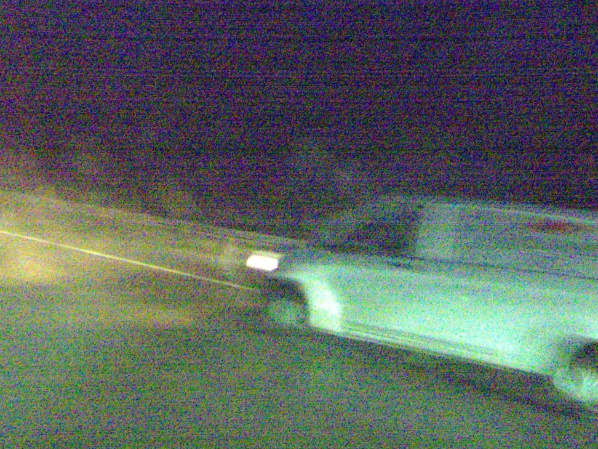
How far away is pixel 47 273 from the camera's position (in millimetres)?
9566

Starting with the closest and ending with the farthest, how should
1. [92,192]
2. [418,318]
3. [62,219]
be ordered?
[418,318]
[62,219]
[92,192]

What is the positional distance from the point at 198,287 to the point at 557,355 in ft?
20.7

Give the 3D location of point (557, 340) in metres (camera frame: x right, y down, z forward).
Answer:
(2.39, 1.03, 5.60)

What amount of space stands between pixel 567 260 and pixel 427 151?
1812 cm

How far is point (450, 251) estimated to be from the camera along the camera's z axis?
6269mm

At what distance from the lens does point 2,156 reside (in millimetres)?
40457

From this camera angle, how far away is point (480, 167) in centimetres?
2293

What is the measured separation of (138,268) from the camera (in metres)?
12.1

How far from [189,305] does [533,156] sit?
5.12m

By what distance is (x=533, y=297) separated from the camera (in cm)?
571

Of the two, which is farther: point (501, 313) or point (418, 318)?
point (418, 318)

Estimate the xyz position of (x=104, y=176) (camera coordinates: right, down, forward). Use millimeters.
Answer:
(-10997, -2644, 34548)

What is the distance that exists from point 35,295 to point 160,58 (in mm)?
31061

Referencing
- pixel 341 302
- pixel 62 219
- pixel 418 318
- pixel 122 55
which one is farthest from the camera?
pixel 122 55

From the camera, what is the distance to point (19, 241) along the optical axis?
13.6m

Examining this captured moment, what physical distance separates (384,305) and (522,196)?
1.77m

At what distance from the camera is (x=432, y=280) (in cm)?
624

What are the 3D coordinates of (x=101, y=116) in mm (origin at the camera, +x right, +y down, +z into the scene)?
(-14497, -7669, 44683)

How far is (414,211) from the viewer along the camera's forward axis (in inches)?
256

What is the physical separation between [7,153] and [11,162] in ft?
2.52

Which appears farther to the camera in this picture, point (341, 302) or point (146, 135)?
point (146, 135)

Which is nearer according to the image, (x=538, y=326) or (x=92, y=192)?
(x=538, y=326)
